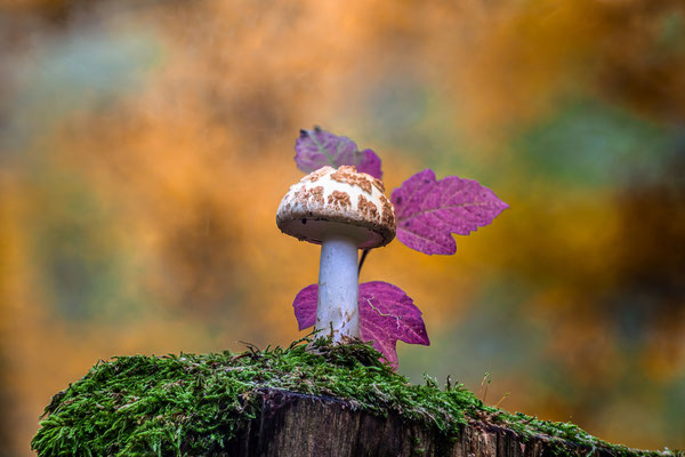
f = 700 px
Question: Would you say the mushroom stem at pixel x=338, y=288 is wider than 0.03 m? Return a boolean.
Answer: False

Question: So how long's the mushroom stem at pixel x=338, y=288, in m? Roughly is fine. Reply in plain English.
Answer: It measures roughly 0.05 m.

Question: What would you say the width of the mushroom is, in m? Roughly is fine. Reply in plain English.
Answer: Approximately 0.05 m.

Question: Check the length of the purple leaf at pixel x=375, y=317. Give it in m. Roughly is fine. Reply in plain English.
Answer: It comes to about 0.07 m.

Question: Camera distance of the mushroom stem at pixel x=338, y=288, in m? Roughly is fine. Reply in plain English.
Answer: It's 0.34 m away.

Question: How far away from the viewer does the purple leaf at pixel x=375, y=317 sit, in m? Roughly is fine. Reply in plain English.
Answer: The purple leaf at pixel x=375, y=317 sits about 0.35 m away.

